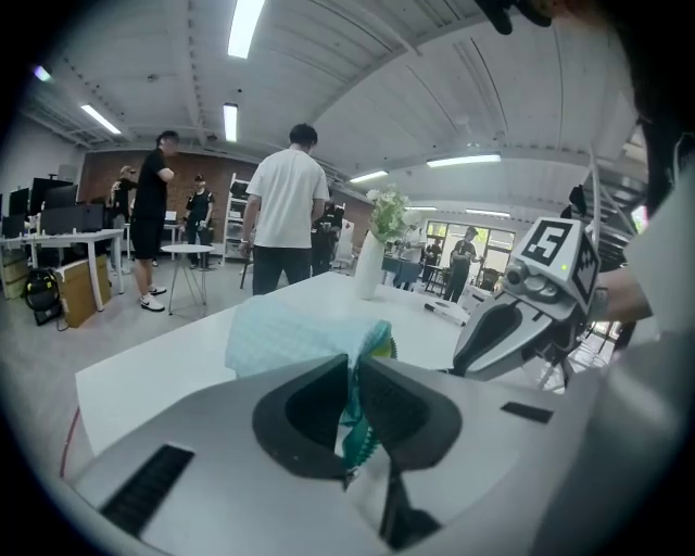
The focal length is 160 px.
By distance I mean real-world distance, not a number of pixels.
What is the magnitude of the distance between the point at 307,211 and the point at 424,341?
0.965m

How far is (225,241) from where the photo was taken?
3092mm

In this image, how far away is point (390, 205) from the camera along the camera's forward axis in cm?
39.8

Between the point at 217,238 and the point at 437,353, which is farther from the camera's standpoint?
the point at 217,238

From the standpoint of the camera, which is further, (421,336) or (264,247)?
(264,247)

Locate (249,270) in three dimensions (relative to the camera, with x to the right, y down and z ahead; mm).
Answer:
(-2033, -127, 2989)

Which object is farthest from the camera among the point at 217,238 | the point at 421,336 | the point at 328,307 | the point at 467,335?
the point at 217,238

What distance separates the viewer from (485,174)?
245.0cm

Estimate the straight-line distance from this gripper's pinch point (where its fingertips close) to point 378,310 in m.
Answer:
0.331

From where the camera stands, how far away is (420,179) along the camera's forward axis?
370.4 centimetres

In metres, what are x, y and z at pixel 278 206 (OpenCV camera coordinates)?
(-0.426, -0.417, 0.882)

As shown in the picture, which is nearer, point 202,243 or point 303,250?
point 303,250

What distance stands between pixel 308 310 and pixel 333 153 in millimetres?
4179

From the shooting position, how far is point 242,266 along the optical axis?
3.229m

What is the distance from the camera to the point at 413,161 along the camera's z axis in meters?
2.843

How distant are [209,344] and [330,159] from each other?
4574 mm

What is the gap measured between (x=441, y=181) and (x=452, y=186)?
0.337 metres

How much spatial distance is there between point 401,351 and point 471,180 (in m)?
4.434

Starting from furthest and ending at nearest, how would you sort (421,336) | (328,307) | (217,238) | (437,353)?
(217,238), (328,307), (421,336), (437,353)

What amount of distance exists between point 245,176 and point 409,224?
466.5 centimetres

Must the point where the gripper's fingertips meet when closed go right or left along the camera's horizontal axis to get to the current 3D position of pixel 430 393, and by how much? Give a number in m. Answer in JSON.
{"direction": "right", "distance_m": 0.028}

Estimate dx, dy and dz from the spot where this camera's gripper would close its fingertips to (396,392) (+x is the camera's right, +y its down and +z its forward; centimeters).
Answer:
(1.5, 0.5, -3.9)

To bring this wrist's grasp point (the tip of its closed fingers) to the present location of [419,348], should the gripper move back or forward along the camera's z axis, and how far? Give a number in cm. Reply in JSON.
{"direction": "forward", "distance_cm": 17.2}

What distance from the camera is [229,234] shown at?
10.236ft

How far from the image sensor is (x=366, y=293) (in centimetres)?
47.9

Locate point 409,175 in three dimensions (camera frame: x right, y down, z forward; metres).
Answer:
(1.491, -2.574, 3.627)

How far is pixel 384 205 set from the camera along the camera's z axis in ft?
1.343
